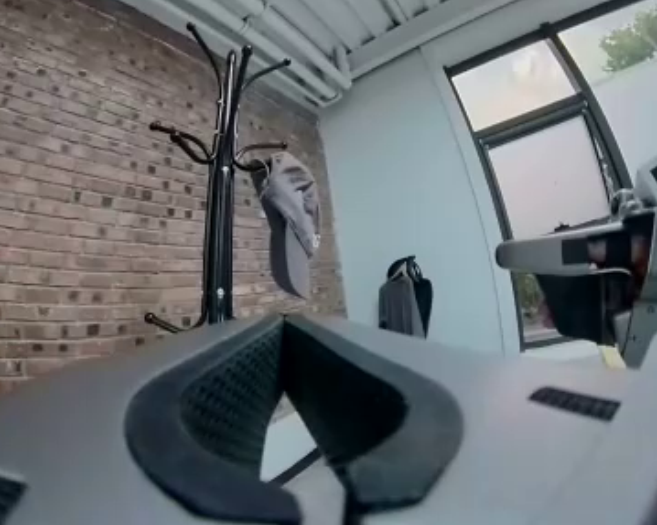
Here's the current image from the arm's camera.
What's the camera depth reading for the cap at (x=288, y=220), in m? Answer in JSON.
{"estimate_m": 0.47}
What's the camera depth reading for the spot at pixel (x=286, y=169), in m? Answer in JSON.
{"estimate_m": 0.50}
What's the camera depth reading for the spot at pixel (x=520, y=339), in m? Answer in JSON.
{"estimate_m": 1.86}
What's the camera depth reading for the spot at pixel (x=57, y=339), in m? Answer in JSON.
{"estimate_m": 0.67}
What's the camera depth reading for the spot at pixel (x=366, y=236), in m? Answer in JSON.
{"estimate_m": 2.18}
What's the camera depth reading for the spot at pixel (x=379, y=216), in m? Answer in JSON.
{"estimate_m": 2.11}
